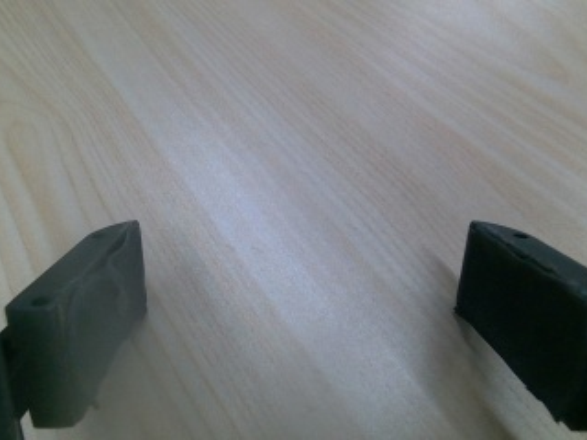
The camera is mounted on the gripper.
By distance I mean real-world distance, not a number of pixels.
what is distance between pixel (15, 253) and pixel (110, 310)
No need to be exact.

Close to 5 cm.

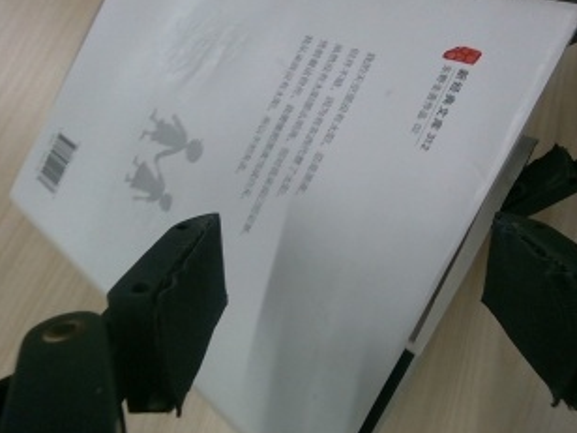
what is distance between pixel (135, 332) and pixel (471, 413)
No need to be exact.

Close to 17 cm.

